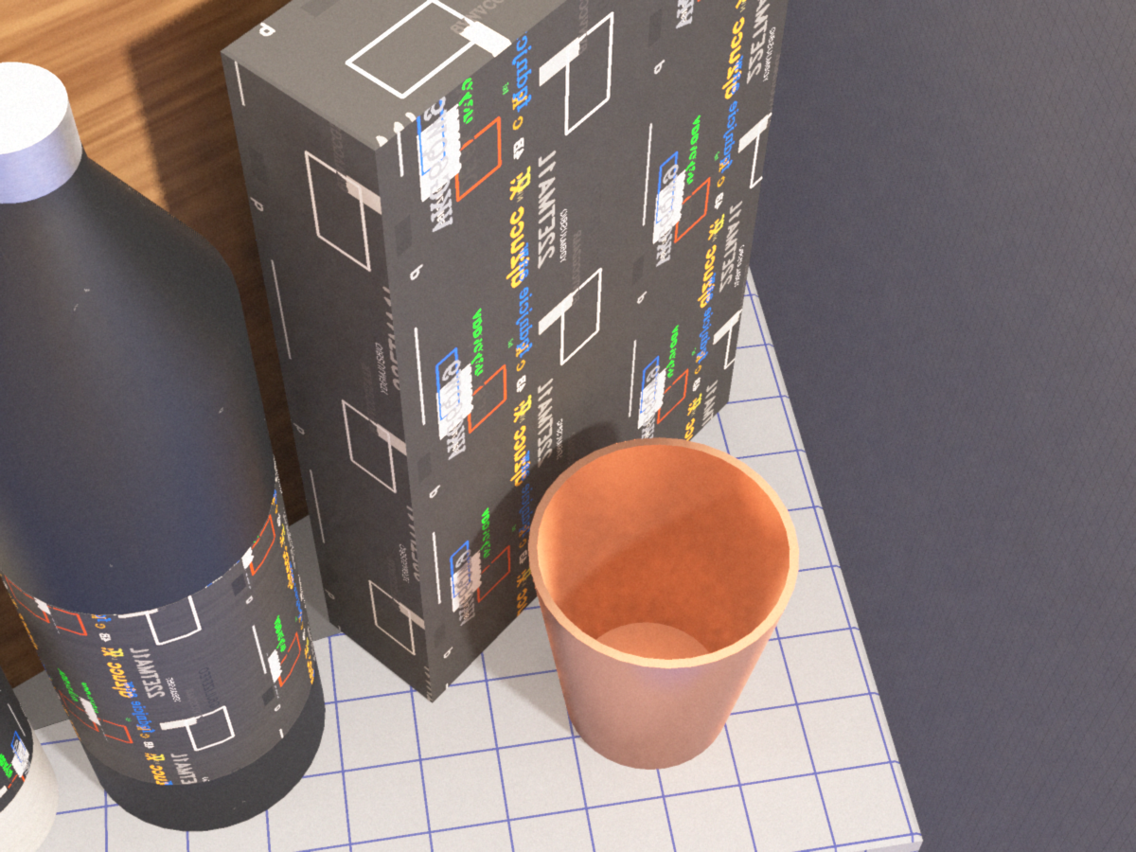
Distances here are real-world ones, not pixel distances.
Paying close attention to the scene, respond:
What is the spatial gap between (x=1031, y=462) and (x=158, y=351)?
65.7 centimetres

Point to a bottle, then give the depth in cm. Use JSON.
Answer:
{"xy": [142, 488], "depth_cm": 45.8}

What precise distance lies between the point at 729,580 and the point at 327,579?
0.15 m

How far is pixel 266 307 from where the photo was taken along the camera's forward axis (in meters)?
0.60

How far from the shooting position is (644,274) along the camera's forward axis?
596 mm

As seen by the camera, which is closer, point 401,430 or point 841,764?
point 401,430

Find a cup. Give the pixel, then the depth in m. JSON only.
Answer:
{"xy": [659, 592], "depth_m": 0.662}

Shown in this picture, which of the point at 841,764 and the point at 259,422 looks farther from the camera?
the point at 841,764

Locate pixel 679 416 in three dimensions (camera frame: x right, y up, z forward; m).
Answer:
(0.045, 0.004, 0.703)

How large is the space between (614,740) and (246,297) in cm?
20.2

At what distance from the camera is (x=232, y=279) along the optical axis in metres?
0.47

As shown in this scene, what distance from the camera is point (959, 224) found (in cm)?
105.2

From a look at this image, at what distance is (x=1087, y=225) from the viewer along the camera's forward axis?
2.856ft

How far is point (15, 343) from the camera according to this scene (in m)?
0.42

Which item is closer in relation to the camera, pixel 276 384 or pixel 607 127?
pixel 607 127

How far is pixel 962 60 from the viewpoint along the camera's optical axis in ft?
3.32

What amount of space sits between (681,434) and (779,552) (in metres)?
0.13

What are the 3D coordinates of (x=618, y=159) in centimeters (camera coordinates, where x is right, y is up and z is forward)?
(1.5, 8.1, 53.2)

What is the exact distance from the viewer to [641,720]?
0.60 metres
